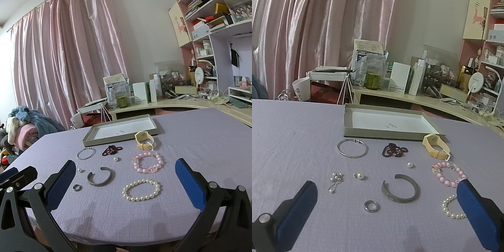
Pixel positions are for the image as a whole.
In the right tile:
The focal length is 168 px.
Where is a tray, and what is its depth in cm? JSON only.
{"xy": [389, 133], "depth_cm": 43.7}
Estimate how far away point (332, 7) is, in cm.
85.4
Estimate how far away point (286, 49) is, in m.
0.919
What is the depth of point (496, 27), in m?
0.914
